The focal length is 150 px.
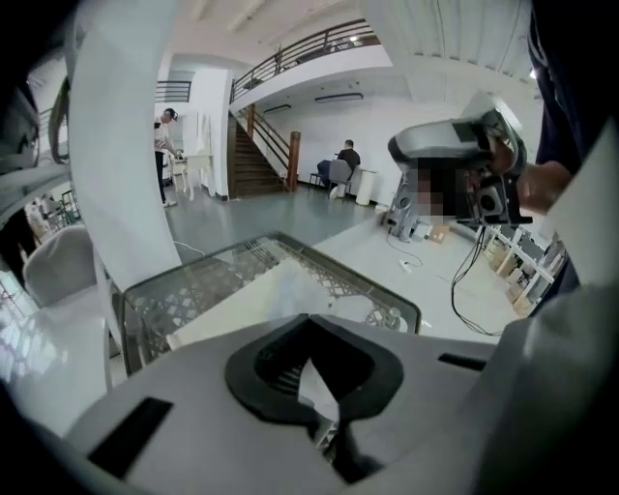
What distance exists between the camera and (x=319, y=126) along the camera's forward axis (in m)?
3.17

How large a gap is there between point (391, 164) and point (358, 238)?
6.450 feet

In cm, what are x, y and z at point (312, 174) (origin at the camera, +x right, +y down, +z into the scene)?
(15.4, -181.1, 352.1)

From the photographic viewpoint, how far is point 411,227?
2.57 m

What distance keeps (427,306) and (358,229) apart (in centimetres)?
124.7

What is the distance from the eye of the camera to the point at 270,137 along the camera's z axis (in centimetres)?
298.1

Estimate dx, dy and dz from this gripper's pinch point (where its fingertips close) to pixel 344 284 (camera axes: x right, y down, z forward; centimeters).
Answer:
(10.8, 6.9, 32.2)

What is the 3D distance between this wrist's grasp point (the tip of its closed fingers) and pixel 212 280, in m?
0.37

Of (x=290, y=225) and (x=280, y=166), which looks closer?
(x=290, y=225)

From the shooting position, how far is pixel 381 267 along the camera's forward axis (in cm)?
163.5

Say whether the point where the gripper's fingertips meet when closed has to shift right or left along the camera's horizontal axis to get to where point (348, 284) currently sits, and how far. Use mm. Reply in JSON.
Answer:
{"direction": "right", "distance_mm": 122}

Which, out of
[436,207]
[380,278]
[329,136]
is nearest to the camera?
[436,207]

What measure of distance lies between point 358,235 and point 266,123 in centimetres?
348.9

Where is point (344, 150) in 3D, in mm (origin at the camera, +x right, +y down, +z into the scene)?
(724, -1812, 2455)

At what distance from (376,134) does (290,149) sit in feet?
6.17

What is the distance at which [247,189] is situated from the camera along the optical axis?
2.46 m

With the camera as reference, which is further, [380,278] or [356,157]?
[356,157]

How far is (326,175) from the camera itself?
10.423 ft

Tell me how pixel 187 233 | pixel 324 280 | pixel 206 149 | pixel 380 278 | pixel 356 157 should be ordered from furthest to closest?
pixel 356 157 → pixel 206 149 → pixel 380 278 → pixel 187 233 → pixel 324 280

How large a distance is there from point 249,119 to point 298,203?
321.7 centimetres

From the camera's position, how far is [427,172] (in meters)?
0.12

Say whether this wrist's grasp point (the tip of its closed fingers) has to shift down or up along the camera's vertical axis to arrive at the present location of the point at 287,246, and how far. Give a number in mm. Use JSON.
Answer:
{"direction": "up", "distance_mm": 49}

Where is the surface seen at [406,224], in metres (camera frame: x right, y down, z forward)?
(1.810, -0.369, 2.336)

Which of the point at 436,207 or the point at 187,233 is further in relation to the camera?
the point at 187,233

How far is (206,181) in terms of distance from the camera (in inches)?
99.74

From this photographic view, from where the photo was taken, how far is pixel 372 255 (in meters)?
1.83

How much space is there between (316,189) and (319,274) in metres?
3.55
